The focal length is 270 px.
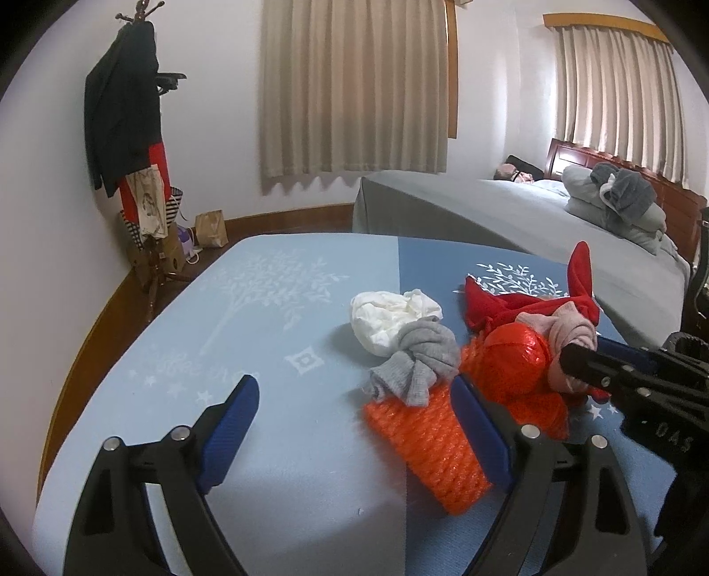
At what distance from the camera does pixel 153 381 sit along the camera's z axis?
175 mm

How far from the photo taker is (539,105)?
1.728m

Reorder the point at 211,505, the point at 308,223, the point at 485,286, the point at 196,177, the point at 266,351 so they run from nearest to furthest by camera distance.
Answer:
the point at 211,505 → the point at 266,351 → the point at 485,286 → the point at 196,177 → the point at 308,223

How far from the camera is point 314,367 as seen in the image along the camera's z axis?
0.202m

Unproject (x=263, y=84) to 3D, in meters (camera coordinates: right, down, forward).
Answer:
(-0.605, -1.454, 1.312)

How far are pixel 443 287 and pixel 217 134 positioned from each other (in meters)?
1.876

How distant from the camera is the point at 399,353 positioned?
0.157m

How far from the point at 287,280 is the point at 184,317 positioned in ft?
0.420

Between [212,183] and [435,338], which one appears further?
[212,183]

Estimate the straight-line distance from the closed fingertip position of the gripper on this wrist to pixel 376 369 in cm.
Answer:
2.8

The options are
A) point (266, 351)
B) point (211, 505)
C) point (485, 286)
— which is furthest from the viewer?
point (485, 286)

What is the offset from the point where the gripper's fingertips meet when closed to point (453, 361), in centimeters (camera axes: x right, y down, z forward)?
(5.7, -0.1, 1.4)

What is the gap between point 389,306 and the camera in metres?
0.206

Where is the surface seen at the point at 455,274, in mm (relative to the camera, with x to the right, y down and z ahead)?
(130, -36, 330)

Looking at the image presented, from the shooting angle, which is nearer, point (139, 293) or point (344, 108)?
point (139, 293)

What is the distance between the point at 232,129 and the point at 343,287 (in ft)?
5.923

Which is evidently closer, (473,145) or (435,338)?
(435,338)

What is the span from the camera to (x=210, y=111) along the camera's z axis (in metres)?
1.296

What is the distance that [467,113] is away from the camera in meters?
1.895

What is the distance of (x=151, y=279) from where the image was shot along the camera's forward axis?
45.05 inches

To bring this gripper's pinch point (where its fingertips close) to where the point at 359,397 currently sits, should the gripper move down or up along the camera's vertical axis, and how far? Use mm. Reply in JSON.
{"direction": "down", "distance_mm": 31}

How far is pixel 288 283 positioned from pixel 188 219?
1.839 meters

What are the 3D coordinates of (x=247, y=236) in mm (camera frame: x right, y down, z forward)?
(-782, -483, 1858)

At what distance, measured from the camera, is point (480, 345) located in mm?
197

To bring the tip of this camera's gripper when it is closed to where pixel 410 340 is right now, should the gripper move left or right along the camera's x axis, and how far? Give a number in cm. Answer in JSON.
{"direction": "right", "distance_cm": 3.4}

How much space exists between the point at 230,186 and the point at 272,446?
193.3 cm

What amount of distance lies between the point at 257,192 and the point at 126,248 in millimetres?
998
